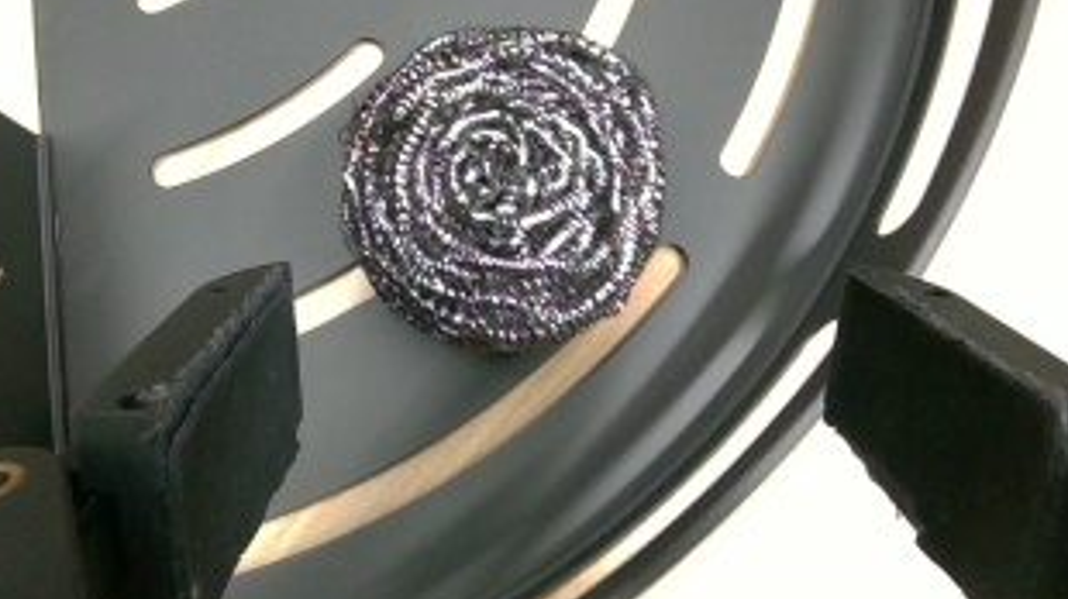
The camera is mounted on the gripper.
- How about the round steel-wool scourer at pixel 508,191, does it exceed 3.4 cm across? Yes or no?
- Yes.
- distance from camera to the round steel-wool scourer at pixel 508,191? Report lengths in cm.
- About 12.1 cm.
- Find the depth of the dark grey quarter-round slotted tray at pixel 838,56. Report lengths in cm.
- About 17.3 cm.
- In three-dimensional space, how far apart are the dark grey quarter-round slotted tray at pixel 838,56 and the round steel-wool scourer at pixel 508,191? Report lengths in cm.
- About 10.0 cm.
